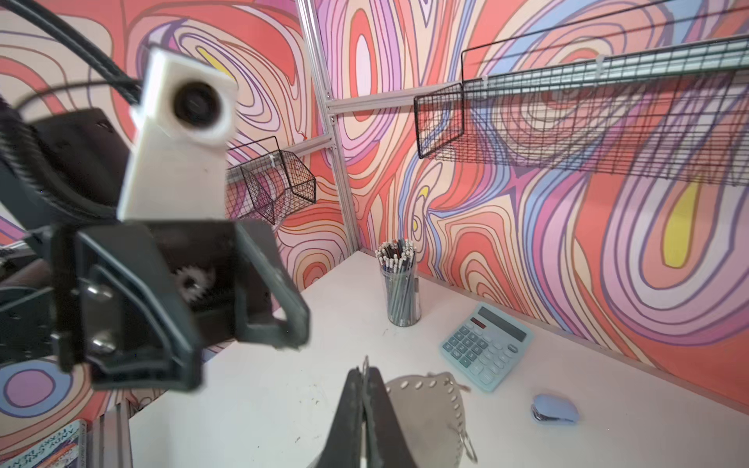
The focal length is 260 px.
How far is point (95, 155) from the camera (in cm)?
16.9
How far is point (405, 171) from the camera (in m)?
0.707
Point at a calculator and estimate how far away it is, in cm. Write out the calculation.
Position in the image: (485, 348)
Edge pixels: (463, 371), (511, 317)
Span in the image = √((511 − 463)² + (371 − 317)²) = 72 px
Real span ≈ 15.1 cm
Distance = focal length × real span ÷ span in the image = 260 × 15.1 ÷ 72 = 54.5 cm
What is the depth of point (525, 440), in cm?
40.3
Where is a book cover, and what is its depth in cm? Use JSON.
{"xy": [61, 451], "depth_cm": 49.4}
